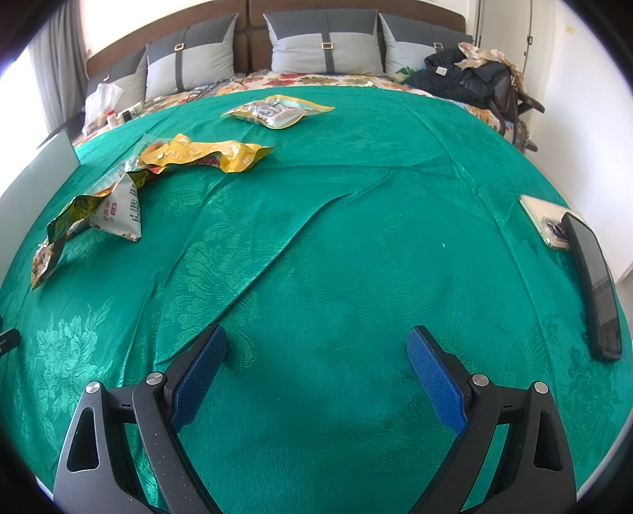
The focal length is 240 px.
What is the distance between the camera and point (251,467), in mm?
It's roughly 76 mm from the lens.
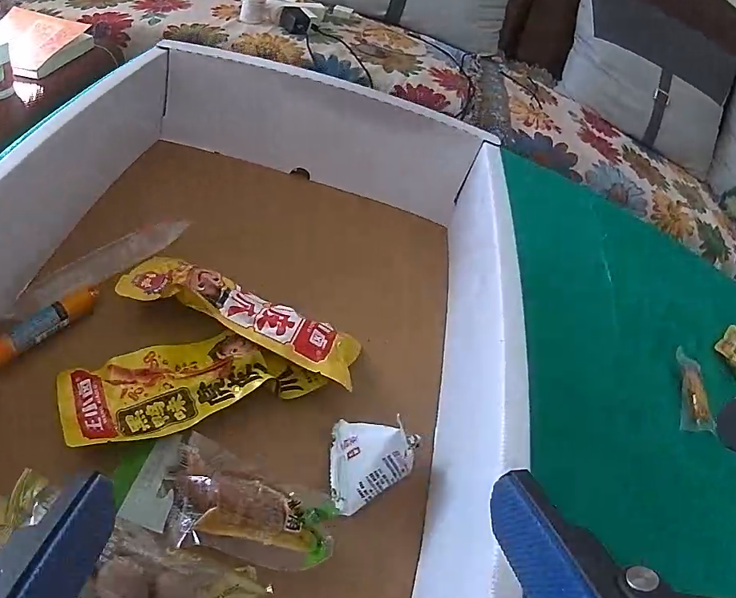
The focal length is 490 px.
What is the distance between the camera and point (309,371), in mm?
It's roughly 298 mm from the lens.
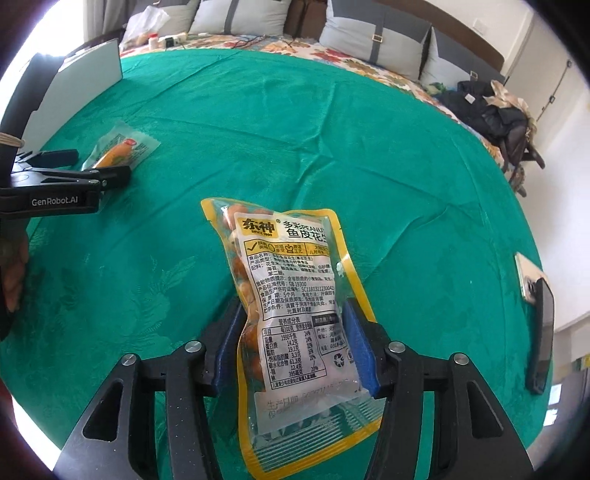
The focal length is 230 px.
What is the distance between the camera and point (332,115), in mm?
It's roughly 253 mm from the lens.
